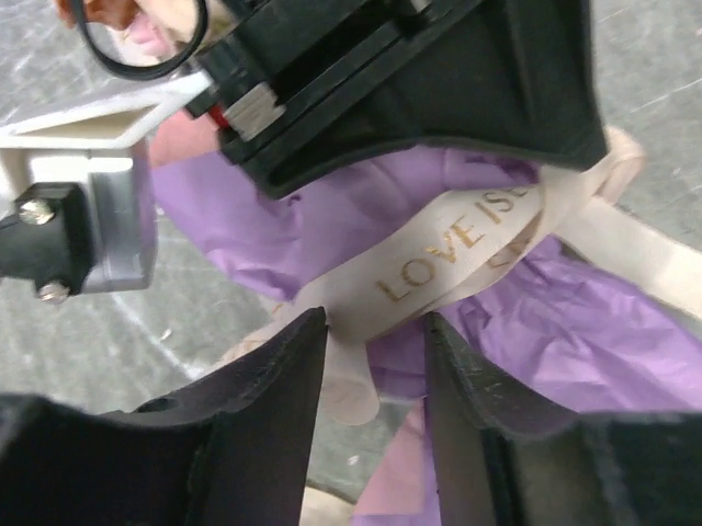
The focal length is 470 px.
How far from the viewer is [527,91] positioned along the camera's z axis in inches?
5.17

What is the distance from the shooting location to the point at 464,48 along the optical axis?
0.12m

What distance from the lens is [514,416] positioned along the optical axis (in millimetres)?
68

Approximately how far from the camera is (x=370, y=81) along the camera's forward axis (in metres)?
0.10

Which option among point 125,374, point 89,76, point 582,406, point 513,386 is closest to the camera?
point 513,386

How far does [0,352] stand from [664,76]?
17.60 inches

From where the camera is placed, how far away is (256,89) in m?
0.09

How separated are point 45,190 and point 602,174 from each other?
0.17 meters

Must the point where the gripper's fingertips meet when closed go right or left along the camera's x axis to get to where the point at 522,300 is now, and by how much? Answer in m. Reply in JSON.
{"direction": "right", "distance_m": 0.050}

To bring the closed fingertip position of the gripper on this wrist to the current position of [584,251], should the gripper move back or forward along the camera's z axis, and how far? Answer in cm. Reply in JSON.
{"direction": "forward", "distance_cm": 5.4}

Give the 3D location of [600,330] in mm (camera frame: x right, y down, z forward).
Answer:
(80, 22, 144)

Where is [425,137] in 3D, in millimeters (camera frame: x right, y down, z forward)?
(20, -33, 124)

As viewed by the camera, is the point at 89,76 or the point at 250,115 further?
the point at 89,76

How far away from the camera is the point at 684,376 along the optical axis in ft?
0.43

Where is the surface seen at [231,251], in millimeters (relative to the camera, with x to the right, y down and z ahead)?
(-56, -6, 232)

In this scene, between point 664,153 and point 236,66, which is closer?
point 236,66

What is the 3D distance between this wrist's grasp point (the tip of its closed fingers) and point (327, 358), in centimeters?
2.1

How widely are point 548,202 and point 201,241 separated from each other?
158mm

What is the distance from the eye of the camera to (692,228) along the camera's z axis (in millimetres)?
190

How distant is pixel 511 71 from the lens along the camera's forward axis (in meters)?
0.13

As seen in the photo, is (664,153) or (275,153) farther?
(664,153)

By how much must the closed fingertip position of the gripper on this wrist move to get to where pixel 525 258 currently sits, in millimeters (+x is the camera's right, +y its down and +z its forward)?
(53, -20, 11)

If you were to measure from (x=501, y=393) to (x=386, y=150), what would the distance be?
0.07 m

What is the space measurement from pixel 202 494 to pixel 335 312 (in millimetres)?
89

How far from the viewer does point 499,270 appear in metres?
0.15

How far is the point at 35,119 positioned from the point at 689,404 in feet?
0.60

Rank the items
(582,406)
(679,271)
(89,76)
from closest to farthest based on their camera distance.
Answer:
(582,406)
(679,271)
(89,76)
